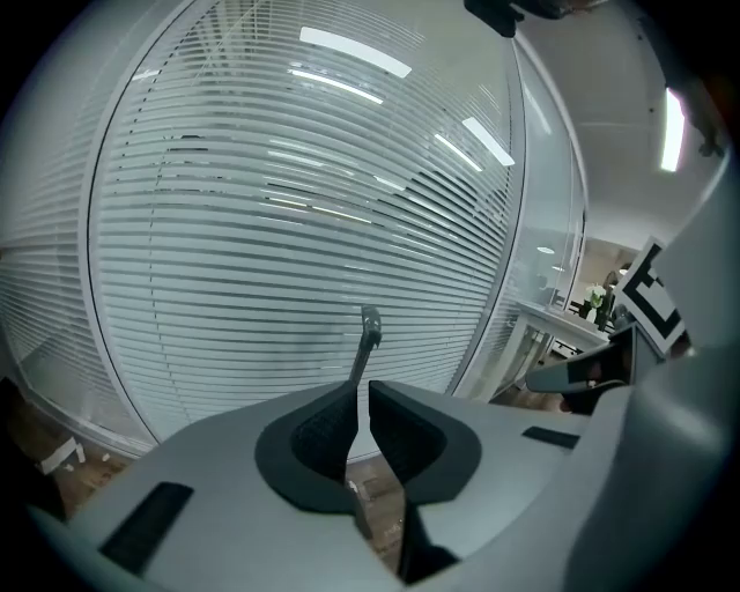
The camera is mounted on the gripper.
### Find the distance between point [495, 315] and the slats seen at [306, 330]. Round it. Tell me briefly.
Estimated: 24 inches.

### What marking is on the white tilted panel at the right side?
It has a bold black square-shaped marker pattern on a white background.

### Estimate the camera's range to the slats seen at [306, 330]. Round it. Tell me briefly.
Somewhere near 12 inches.

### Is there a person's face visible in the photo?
No

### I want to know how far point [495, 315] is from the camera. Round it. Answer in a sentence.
I'd estimate 21 inches.

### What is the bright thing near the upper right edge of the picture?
A ceiling light

